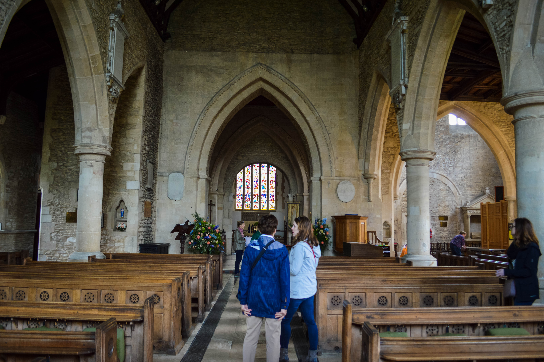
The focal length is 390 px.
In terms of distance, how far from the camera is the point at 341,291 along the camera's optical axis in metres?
3.88

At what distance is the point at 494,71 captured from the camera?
1038cm

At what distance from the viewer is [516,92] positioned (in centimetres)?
395

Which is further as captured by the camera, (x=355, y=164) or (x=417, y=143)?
(x=355, y=164)

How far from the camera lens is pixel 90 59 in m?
7.11

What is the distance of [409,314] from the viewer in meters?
2.81

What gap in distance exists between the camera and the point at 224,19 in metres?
11.8

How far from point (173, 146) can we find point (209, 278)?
20.7 ft

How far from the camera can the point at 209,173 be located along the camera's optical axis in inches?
595

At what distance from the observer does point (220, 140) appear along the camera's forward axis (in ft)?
50.3

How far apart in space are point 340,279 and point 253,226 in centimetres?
1533

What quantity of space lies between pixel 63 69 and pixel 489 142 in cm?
1368

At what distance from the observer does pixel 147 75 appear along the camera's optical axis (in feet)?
32.8

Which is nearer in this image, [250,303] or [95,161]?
[250,303]

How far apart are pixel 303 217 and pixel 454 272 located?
8.31 ft

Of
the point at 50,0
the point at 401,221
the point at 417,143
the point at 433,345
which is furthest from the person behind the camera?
the point at 401,221

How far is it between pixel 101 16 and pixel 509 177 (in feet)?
44.7

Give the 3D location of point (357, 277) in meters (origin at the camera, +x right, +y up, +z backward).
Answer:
(0.97, -1.09, -4.45)

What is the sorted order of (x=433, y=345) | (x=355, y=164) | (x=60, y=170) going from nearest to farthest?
(x=433, y=345)
(x=60, y=170)
(x=355, y=164)

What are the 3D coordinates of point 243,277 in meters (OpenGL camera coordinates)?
(-0.21, -0.72, -2.91)

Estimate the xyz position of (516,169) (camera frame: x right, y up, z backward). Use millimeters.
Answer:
(2478, 119, -3990)

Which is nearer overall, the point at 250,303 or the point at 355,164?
the point at 250,303

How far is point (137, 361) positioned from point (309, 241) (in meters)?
1.62
